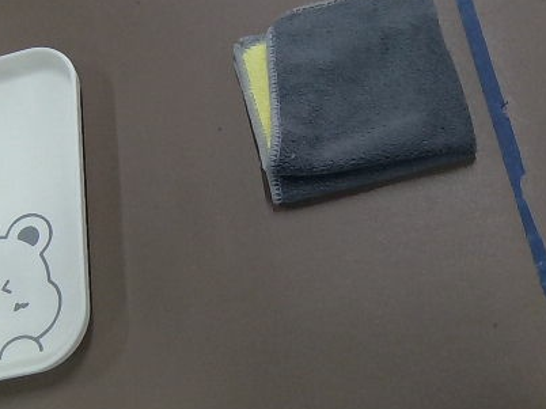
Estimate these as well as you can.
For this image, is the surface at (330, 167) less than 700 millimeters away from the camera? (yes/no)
Yes
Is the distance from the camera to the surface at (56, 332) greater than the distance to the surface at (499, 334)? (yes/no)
Yes
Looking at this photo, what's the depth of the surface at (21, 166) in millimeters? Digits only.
421
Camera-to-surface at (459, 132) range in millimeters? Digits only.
354
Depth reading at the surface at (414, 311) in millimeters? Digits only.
334
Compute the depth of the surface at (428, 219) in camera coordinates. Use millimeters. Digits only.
352
